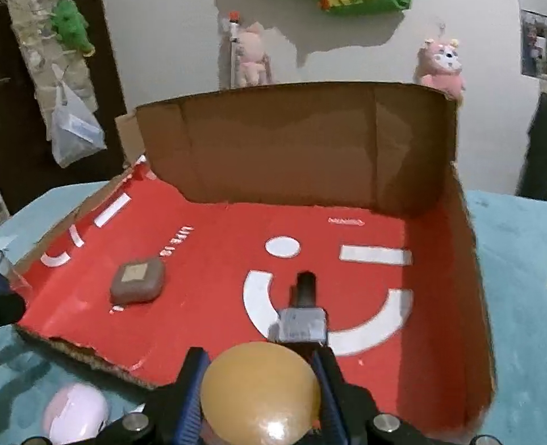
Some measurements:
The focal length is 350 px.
What is the distance between the camera and the spot at pixel (521, 444)? 5.3in.
What is the distance between the camera and the spot at pixel (410, 161)? 12.7in.
What is the distance between the camera and the spot at pixel (306, 83)? 12.6in.
What is the distance between the camera and the spot at pixel (498, 64)? 41.1in.
What is the distance between the camera and the spot at pixel (195, 306)? 10.7in.
